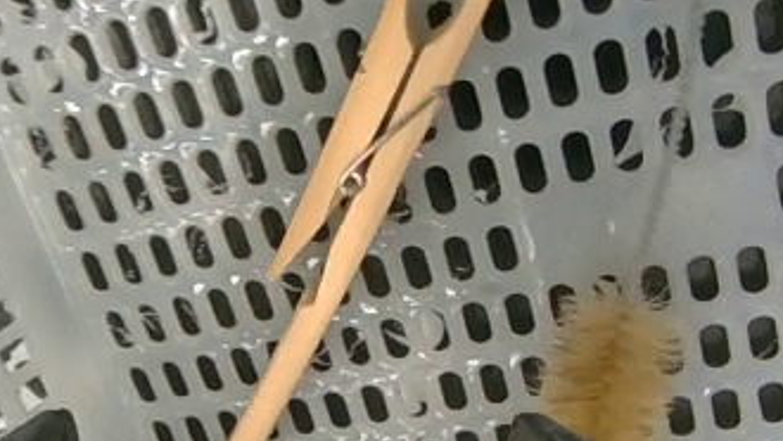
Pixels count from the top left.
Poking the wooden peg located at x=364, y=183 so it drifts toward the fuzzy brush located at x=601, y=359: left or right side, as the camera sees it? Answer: left
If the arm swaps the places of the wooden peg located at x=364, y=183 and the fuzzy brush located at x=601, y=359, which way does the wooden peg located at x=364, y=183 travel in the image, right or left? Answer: right
